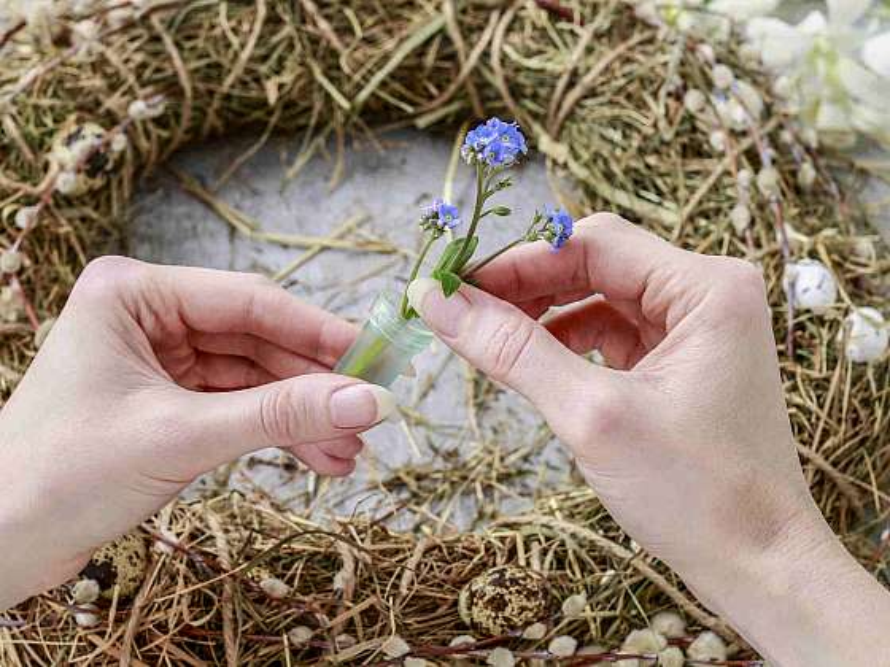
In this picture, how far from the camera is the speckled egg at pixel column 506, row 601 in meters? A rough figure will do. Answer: 0.66 m
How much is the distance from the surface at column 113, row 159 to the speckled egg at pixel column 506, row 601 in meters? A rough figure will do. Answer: 0.24 m
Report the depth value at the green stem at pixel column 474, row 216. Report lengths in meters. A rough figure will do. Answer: 0.55 m
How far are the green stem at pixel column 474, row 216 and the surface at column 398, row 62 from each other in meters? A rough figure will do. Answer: 0.25 m
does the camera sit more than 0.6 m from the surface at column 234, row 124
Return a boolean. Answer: True
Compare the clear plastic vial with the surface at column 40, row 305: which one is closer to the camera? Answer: The clear plastic vial
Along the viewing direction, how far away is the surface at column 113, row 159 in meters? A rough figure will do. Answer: 0.76 m
